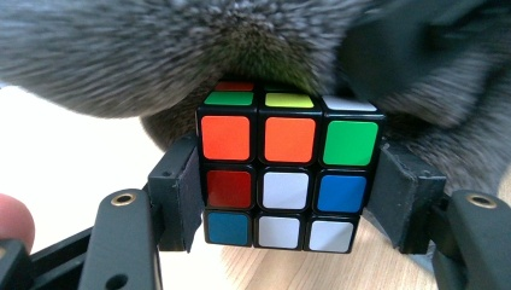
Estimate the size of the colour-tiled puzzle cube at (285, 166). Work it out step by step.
Real size: about 5.7 cm
Opposite edges: (200, 160), (373, 174)
Size in the image = sqrt((373 - 200)^2 + (174 - 160)^2) = 174 px
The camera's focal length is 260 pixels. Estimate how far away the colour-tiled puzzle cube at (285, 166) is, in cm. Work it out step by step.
Depth = focal length * real size / size in the image = 260 * 5.7 / 174 = 8.5 cm
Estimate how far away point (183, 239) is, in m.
0.07
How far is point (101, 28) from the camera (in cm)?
7.6
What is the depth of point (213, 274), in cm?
16.5
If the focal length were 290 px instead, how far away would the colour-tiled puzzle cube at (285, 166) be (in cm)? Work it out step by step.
Depth = focal length * real size / size in the image = 290 * 5.7 / 174 = 9.5 cm
